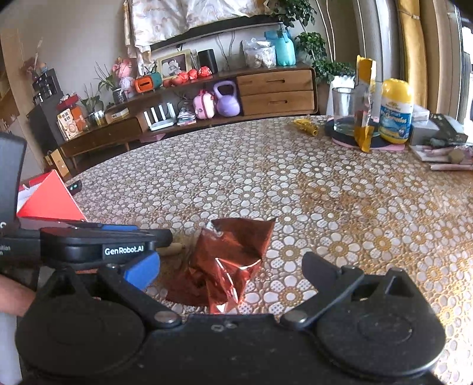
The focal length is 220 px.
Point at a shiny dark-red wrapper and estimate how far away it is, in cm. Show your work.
Position in the image: (225, 258)
Edge pixels: (195, 244), (251, 278)
Size in pixels = √((251 - 195)² + (278 - 244)²) = 66 px
True size ≈ 4.9 cm
Distance = focal length × true size / size in pixels = 220 × 4.9 / 66 = 16.3 cm
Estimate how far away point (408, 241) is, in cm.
16.7
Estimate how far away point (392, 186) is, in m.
0.23
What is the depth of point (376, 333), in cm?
4.3
